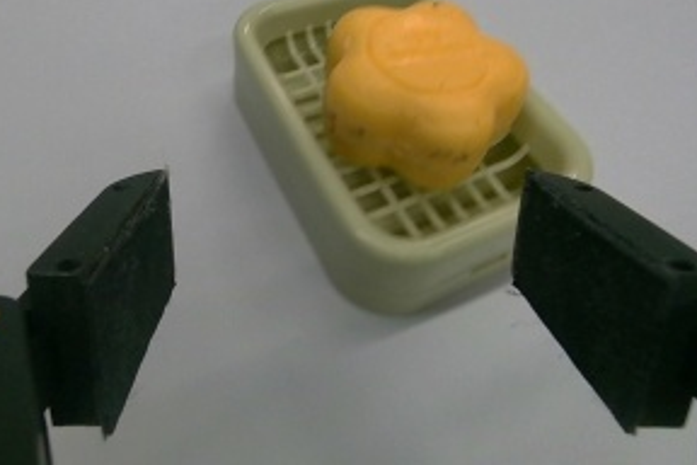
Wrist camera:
How far does the soap dish located at [407, 243] lie from the point of view of this shot? Answer in centimetres. A rough figure will do.
around 14 cm
How far back from the lens is the flower-shaped orange soap located at [424, 93]? Answer in centimetres. A rough figure will do.
around 15 cm
Teleop here, how wide is the flower-shaped orange soap located at [424, 93] so I can set the jaws? Answer in centimetres. A rough figure will do.
around 6 cm
